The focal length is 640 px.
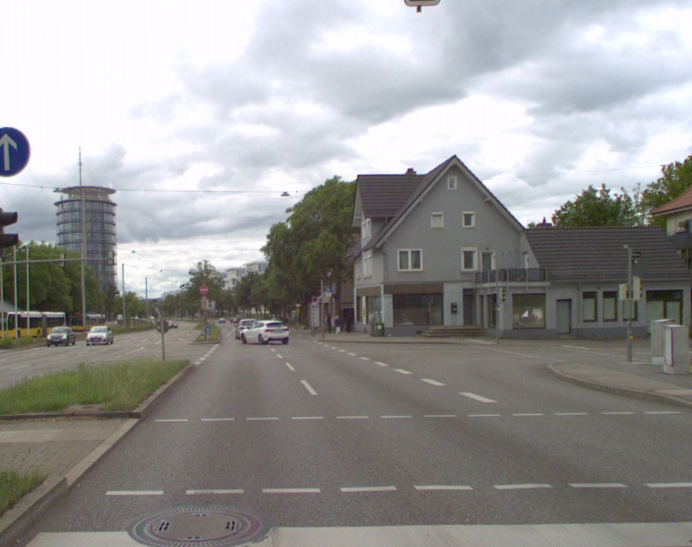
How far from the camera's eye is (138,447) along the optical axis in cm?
734

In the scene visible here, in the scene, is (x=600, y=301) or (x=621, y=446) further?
(x=600, y=301)

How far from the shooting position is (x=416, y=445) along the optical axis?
308 inches

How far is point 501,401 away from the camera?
38.8ft

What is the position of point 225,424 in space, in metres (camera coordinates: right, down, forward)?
(-1.80, 2.19, 9.14)

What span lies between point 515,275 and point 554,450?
3478cm

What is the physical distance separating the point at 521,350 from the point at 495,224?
15891mm

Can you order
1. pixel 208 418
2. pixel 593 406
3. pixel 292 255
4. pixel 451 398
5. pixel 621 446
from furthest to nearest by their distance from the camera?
pixel 292 255, pixel 451 398, pixel 593 406, pixel 208 418, pixel 621 446

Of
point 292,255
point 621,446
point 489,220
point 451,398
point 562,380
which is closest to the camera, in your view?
point 621,446

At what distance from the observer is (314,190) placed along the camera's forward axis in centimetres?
6611

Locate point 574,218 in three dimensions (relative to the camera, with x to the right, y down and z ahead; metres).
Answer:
(17.46, -4.05, 55.11)

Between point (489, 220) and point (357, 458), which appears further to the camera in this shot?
point (489, 220)

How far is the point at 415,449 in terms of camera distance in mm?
7543

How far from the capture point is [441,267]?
4540 cm

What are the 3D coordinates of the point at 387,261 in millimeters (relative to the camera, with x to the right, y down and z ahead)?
(2445, -713, 44779)

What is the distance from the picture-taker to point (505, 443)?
8.08 metres

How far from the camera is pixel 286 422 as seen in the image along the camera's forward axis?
9336 mm

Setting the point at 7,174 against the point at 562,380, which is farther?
the point at 562,380

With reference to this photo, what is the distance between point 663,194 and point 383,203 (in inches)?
1035

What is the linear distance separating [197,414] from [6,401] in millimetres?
3060

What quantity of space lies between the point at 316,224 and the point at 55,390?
51.2 m

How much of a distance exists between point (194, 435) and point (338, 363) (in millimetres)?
13477

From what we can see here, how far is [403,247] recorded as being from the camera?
4502 cm
